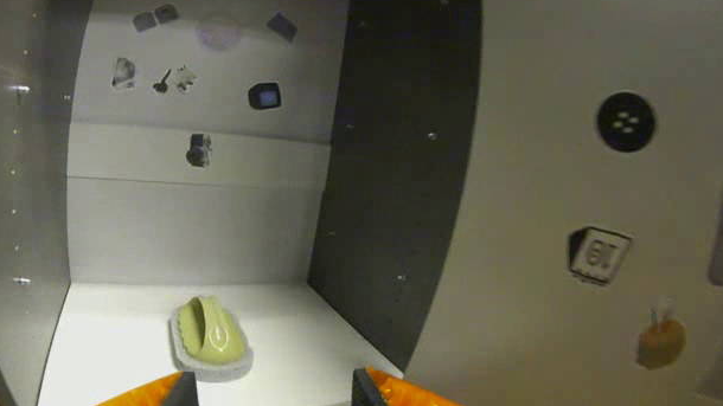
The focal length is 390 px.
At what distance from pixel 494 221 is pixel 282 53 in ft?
1.282

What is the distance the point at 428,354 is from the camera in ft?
1.086

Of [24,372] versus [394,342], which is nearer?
[24,372]

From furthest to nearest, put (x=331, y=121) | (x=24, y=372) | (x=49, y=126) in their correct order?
(x=331, y=121), (x=49, y=126), (x=24, y=372)

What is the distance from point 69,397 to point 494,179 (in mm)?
414

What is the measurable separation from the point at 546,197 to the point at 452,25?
0.213 metres

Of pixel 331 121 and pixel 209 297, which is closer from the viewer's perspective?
pixel 209 297

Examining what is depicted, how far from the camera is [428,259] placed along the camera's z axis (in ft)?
1.210

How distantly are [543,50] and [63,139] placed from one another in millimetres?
486

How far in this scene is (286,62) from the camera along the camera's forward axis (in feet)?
1.636

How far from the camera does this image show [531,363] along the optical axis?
0.784 feet

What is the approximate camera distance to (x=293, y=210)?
565mm

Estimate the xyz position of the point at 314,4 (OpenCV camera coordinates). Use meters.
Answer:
(-0.054, -0.337, 0.493)

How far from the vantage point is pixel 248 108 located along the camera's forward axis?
49.1 centimetres

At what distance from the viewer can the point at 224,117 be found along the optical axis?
0.477m

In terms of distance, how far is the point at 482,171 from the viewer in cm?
30.3

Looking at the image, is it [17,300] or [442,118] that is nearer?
[17,300]

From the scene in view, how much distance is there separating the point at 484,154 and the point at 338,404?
28.6cm

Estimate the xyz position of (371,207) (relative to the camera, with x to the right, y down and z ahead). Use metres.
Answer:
(0.013, 0.007, 0.465)

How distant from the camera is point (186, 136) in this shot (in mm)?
452

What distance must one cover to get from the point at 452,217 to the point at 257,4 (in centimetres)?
41.3

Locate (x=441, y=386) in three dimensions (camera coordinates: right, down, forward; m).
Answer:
(0.082, 0.188, 0.307)

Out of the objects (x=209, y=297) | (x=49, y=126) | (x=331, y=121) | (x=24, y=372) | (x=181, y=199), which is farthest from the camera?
(x=331, y=121)
